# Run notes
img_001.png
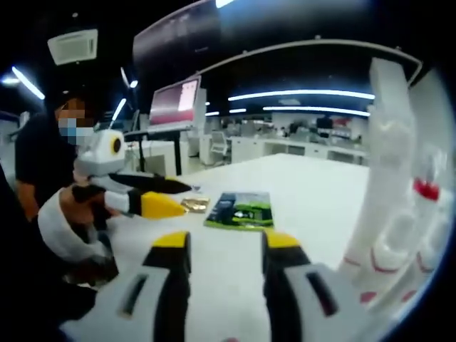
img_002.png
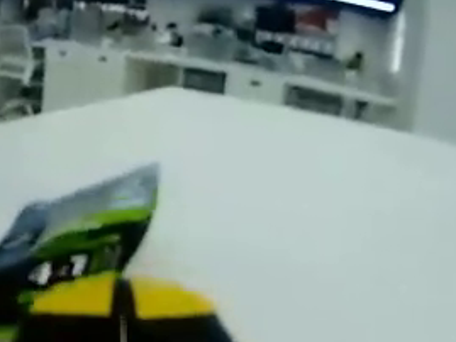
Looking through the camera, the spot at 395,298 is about 0.2 m away.
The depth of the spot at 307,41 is 4.6 m.
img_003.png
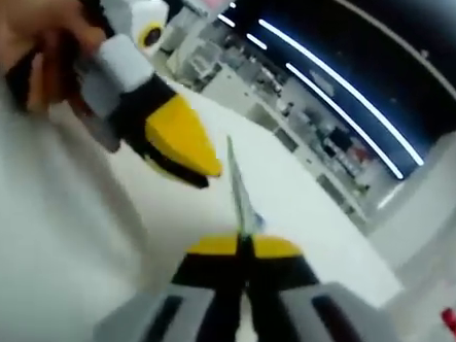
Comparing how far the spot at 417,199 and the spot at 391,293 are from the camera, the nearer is the spot at 391,293.
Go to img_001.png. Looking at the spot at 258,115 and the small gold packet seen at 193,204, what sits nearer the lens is the small gold packet seen at 193,204.
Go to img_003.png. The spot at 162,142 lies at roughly 0.1 m from the camera.
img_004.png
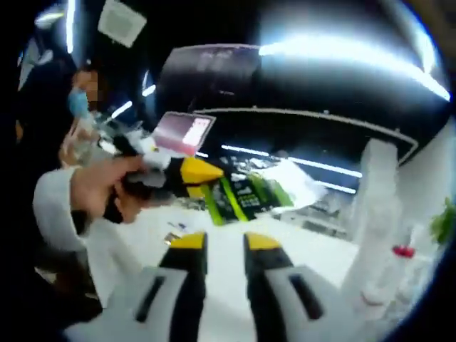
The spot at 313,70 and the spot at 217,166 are 2.5 m apart.
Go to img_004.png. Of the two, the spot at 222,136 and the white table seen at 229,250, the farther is the spot at 222,136.
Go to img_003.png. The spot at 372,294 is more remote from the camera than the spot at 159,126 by 0.3 m.
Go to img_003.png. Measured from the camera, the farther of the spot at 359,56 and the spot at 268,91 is the spot at 268,91.
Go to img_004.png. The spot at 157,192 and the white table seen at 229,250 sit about 0.2 m from each other.
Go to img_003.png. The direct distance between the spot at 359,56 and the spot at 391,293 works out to 3.8 m.
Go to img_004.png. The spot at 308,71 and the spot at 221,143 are 3.6 m apart.
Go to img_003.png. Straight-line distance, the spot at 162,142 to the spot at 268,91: 4.9 m.
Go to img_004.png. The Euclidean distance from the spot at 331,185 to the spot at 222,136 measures 4.1 m.
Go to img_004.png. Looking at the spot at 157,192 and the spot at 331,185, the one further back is the spot at 331,185.
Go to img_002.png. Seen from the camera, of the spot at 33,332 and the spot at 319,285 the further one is the spot at 319,285.
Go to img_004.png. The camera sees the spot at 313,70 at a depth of 1.6 m.
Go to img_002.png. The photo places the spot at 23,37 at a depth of 2.7 m.
